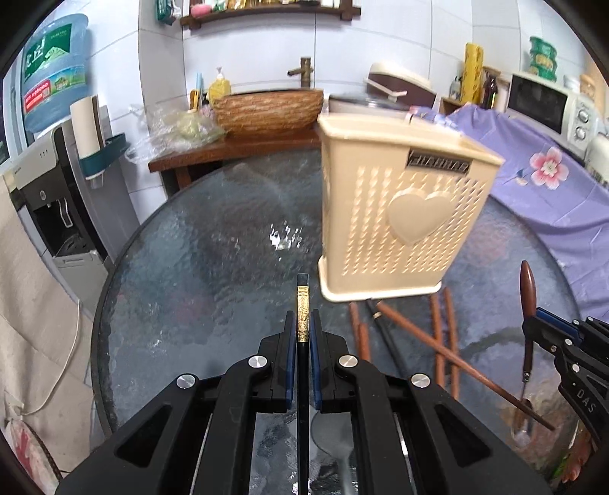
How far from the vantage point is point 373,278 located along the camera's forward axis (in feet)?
0.67

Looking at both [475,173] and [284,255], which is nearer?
[475,173]

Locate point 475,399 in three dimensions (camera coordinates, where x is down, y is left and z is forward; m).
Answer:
(0.127, -0.152, 0.135)

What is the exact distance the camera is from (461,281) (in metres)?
0.24

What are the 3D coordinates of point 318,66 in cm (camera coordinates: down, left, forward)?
(-84.6, -6.2, 79.0)

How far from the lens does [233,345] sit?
0.617ft

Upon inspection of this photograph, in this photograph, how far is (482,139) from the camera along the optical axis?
2.055ft

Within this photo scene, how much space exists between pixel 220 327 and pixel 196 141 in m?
0.66

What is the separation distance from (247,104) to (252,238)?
49.1cm

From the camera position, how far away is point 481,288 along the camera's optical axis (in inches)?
8.93

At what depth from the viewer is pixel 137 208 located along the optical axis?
29.04 inches

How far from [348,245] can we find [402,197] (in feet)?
0.18

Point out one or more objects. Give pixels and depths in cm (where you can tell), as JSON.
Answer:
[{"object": "woven basin", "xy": [270, 110], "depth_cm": 57.0}, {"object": "gold band", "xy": [303, 312]}, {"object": "water dispenser", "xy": [50, 190]}, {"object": "glass table", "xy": [190, 286]}, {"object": "cream perforated utensil basket", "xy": [400, 213], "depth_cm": 15.2}]

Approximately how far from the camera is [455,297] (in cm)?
22.0

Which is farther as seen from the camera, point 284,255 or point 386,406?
point 284,255

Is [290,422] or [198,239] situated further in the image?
[198,239]

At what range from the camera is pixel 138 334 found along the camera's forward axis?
186mm

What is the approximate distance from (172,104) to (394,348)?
104.7 cm
